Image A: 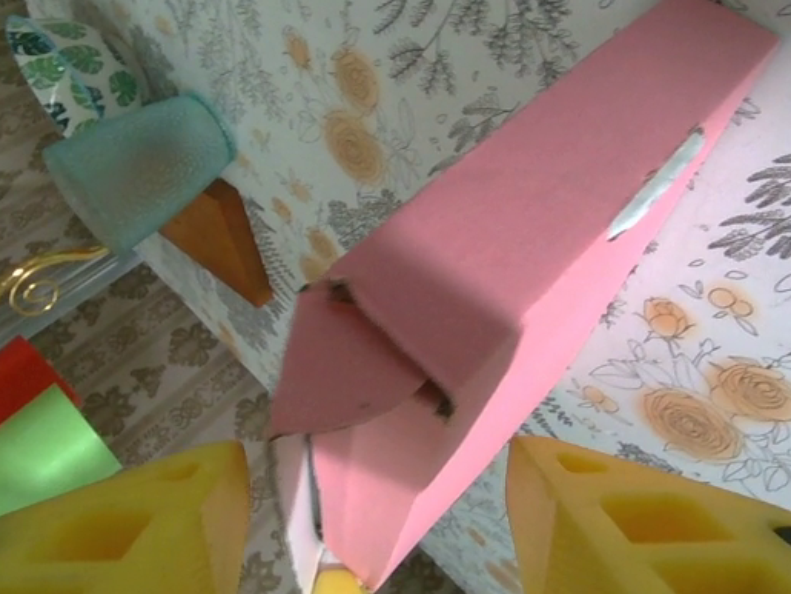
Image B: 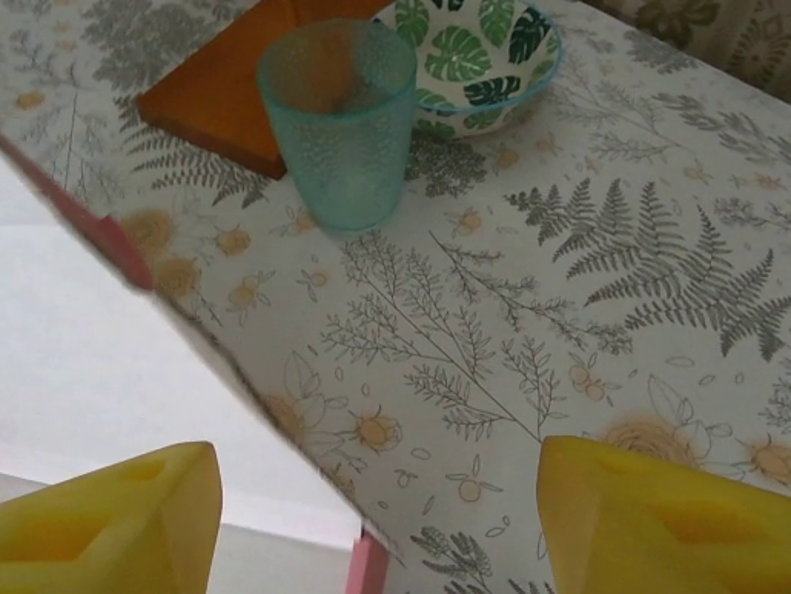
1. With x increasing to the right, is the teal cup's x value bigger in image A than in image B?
No.
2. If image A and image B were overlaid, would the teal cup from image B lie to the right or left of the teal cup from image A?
Right.
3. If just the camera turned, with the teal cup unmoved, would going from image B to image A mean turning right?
Yes.
